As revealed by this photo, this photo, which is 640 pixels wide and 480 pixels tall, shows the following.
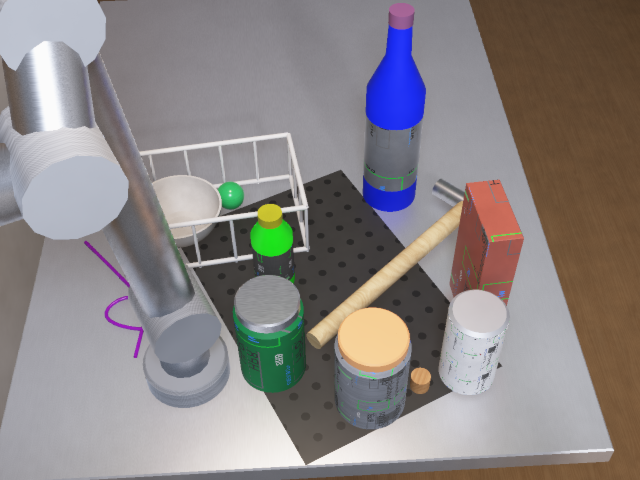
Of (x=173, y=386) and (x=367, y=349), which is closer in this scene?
(x=367, y=349)

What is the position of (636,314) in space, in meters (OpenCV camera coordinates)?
(0.830, 0.195, 2.138)

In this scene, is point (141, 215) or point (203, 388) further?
point (203, 388)

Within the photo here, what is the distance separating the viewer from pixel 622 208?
2397 mm

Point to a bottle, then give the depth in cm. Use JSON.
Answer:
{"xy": [394, 119], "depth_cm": 102.9}

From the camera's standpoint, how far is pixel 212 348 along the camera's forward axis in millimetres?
960

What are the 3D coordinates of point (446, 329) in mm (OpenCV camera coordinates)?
(140, 99, 903)

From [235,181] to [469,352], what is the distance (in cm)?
46.5

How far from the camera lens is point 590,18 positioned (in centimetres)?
306.1

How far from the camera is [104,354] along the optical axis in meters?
0.998

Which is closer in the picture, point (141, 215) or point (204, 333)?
point (141, 215)

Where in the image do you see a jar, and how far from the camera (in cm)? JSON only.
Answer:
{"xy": [270, 333], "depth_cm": 87.1}

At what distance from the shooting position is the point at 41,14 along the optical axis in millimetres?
546

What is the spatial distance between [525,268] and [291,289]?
0.358 m

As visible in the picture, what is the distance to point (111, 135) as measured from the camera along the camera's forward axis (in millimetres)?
657

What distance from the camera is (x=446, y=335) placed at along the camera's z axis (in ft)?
2.973

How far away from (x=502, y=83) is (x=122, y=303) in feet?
6.748

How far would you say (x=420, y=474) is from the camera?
1.846 metres

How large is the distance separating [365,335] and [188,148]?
1.371 feet
